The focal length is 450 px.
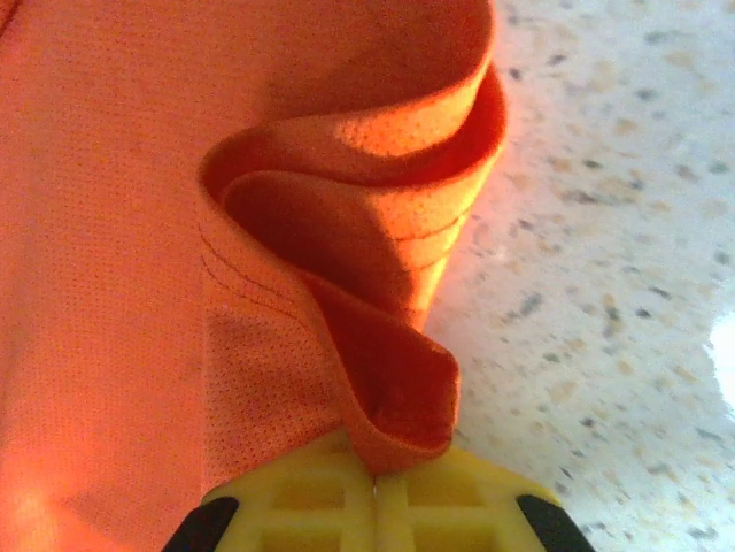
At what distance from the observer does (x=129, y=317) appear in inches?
4.29

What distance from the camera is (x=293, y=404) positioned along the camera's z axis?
90mm

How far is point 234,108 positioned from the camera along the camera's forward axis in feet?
0.278

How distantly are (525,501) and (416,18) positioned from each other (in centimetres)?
7.4

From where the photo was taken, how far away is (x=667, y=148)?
62mm

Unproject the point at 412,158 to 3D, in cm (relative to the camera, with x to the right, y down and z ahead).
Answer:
(0.7, -2.0, 7.3)

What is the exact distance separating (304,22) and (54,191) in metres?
0.072

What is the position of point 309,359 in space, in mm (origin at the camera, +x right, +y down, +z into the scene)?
(-12, 15, 87)

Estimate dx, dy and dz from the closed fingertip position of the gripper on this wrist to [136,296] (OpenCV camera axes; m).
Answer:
(-0.057, -0.031, 0.013)

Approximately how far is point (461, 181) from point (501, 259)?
15 mm

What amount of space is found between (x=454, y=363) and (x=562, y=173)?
36 millimetres

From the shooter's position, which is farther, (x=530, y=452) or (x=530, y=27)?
(x=530, y=452)

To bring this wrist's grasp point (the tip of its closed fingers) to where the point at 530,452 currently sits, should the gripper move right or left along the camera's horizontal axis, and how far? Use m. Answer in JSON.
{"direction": "right", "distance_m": 0.029}

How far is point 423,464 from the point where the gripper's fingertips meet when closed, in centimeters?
2.2

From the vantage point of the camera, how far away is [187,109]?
0.088 meters

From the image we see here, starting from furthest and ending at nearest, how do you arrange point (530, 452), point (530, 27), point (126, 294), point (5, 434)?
point (5, 434), point (126, 294), point (530, 452), point (530, 27)

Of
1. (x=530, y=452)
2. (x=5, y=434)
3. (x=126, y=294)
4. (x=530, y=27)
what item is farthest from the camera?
(x=5, y=434)

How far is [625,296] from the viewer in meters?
0.070

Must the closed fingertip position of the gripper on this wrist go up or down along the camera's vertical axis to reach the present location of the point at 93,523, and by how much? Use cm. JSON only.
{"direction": "down", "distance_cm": 4.3}

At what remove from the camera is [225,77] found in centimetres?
8.4

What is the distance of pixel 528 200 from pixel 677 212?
2.0 centimetres

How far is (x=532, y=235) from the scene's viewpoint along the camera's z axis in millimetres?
73

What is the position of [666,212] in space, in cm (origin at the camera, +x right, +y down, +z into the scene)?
(4.3, -1.0, 6.5)

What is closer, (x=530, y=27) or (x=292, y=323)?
(x=530, y=27)

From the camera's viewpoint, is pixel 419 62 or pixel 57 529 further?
pixel 57 529

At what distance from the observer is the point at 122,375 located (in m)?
0.116

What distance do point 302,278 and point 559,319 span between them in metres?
0.045
